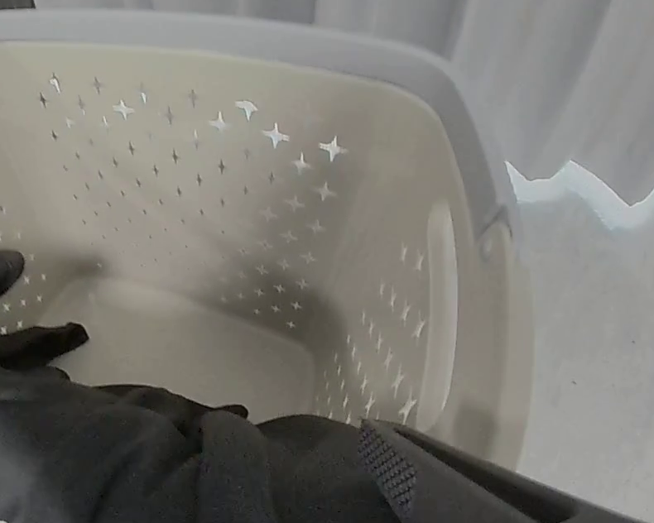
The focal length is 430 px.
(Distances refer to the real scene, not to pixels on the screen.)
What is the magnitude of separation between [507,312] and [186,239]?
1.071 ft

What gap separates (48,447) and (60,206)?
0.35m

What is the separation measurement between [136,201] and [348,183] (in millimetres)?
202

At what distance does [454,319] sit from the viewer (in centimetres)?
18.2

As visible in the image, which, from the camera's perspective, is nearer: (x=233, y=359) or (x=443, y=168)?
(x=443, y=168)

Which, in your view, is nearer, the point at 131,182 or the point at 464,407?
the point at 464,407

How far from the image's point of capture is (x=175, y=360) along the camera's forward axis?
45.5 centimetres

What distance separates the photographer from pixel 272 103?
27.5 centimetres

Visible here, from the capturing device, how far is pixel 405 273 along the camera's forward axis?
26.2 centimetres

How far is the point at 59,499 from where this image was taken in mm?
99

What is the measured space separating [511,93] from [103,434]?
69.4cm

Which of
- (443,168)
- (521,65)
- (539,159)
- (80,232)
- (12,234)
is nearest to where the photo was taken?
(443,168)

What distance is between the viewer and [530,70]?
0.61m

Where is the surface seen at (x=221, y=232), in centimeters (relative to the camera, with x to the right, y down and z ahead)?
(-9.5, -2.6, 39.1)

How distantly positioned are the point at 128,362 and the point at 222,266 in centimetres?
15.8

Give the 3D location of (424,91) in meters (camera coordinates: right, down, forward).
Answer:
(0.058, -0.092, 0.241)

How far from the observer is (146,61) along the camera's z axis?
0.26 m

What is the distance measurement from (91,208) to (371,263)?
0.28 metres

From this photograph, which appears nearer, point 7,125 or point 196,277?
point 7,125

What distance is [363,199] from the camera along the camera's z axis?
31.4 cm

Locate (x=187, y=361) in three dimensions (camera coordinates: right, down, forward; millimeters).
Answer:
(-146, 113, 458)

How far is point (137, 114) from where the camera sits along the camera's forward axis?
296 mm

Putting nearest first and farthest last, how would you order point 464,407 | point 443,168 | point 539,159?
point 464,407, point 443,168, point 539,159
